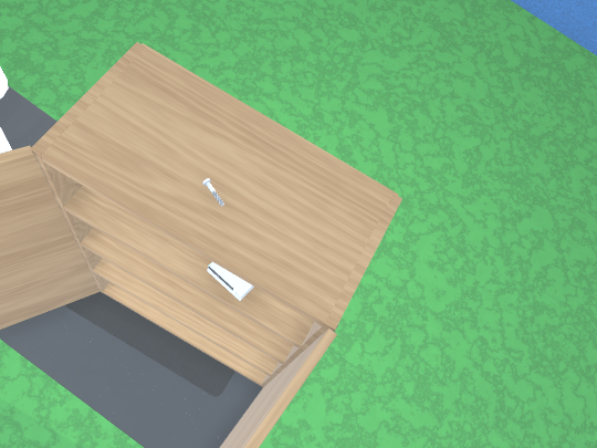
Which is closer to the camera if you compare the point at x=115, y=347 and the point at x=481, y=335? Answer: Between the point at x=115, y=347 and the point at x=481, y=335, the lens is nearest to the point at x=115, y=347.
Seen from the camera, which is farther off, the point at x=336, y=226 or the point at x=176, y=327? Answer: Of the two, the point at x=336, y=226 and the point at x=176, y=327, the farther is the point at x=176, y=327.
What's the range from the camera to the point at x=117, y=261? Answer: The point at x=117, y=261 sits 1.00 m from the camera.
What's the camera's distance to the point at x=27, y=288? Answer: The point at x=27, y=288 appears at a camera distance of 1.09 m.
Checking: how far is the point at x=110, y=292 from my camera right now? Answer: Along the camera's viewing axis, the point at x=110, y=292 is 1.28 m out.
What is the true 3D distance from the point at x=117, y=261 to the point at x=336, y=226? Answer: The point at x=117, y=261 and the point at x=336, y=226 sit about 0.46 m from each other.
